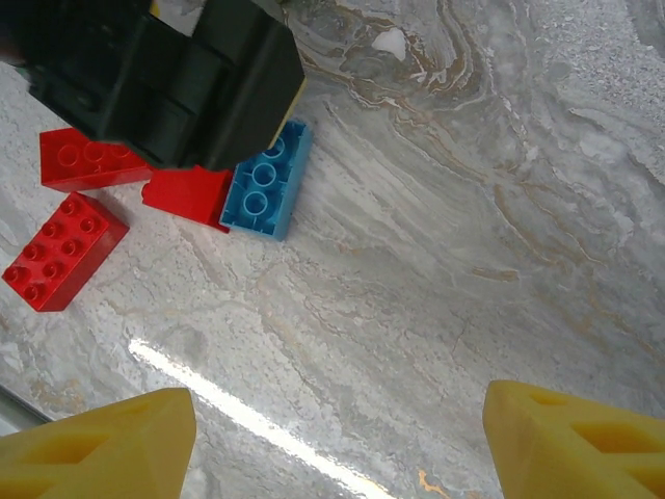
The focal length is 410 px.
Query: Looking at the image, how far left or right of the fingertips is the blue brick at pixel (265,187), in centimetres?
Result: Just about 3.7 cm left.
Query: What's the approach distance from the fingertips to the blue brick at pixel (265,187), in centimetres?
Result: Looks like 14.2 cm.
